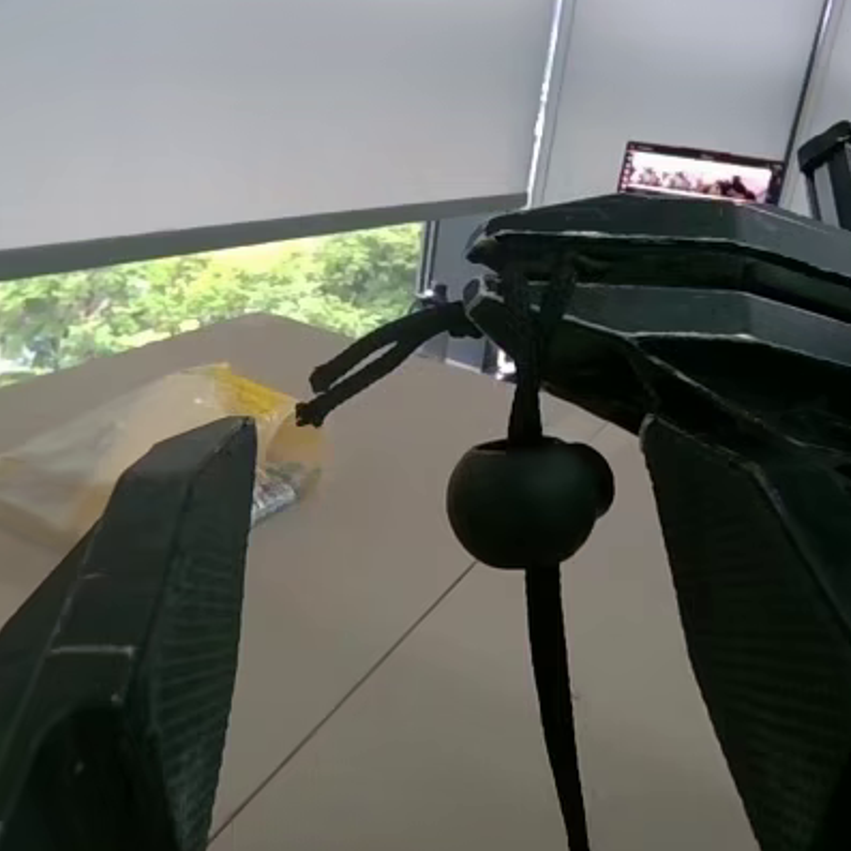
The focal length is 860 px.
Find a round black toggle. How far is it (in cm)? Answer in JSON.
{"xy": [524, 504], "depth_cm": 10.2}
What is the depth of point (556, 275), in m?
0.091
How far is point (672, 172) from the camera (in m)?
1.641
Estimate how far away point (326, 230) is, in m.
1.107
